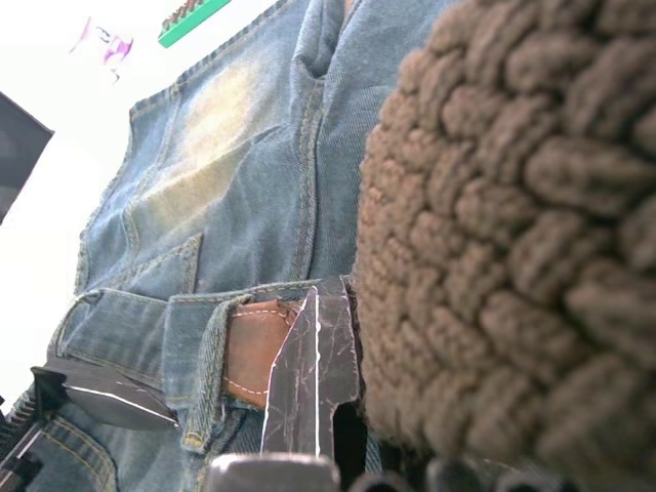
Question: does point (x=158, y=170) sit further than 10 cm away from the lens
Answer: yes

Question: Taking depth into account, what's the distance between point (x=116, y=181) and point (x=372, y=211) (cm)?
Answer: about 35.0 cm

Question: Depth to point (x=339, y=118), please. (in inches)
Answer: about 5.9 in

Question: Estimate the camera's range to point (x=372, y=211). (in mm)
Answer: about 71 mm

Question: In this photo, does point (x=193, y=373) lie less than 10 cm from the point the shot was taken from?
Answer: no

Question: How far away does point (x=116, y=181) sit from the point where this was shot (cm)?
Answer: about 35.7 cm

